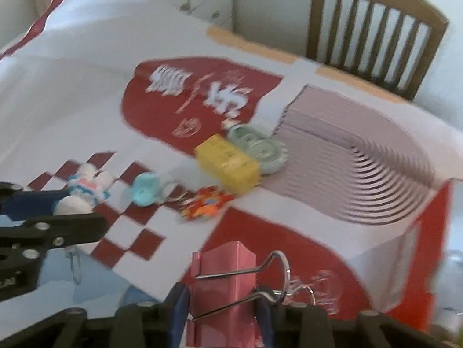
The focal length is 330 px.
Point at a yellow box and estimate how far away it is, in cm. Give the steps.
Pixel: (224, 160)
Opposite edges: (199, 145), (255, 185)
Span in pixels = √((255 − 199)² + (185 − 145)²) = 69 px
Real span ≈ 8.0 cm
Depth = focal length × real span / span in pixels = 330 × 8.0 / 69 = 38.3 cm
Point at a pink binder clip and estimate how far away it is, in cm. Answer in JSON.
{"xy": [224, 272], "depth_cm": 13.7}
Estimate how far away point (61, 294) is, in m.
0.315
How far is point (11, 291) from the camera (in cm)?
11.2
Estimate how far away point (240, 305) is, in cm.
13.1
